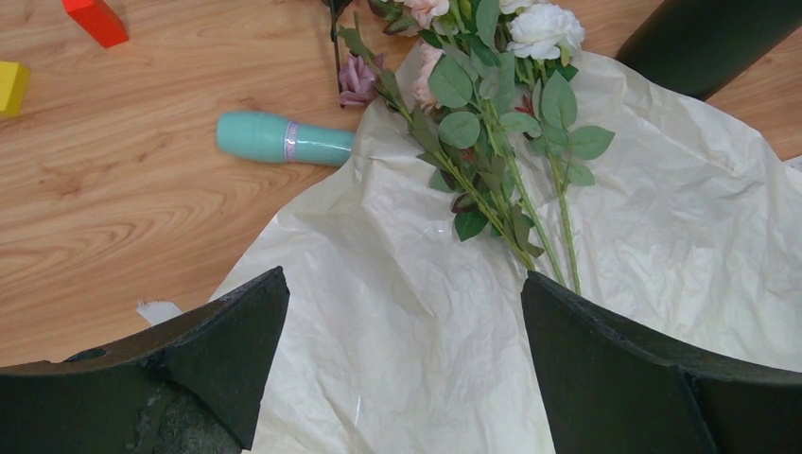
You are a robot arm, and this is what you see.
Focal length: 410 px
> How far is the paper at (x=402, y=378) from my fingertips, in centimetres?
21.9 cm.
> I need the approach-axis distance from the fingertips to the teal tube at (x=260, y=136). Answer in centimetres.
20.5 cm.
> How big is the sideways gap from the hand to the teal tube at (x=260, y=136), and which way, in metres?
Left: 0.128 m.
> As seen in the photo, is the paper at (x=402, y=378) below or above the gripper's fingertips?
Below.
